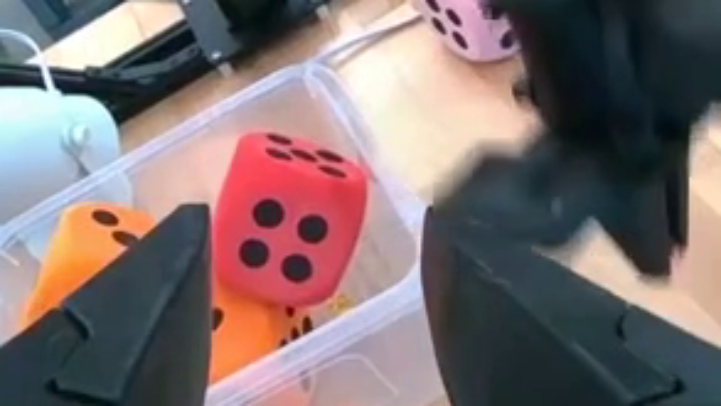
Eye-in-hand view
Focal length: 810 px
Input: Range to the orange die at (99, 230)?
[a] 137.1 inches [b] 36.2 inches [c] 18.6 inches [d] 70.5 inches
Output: [c]
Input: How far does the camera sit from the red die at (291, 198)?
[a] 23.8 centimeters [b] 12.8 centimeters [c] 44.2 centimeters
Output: [c]
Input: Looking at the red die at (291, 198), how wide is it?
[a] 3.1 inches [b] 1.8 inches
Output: [a]
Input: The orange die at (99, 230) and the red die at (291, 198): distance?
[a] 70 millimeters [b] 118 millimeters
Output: [b]
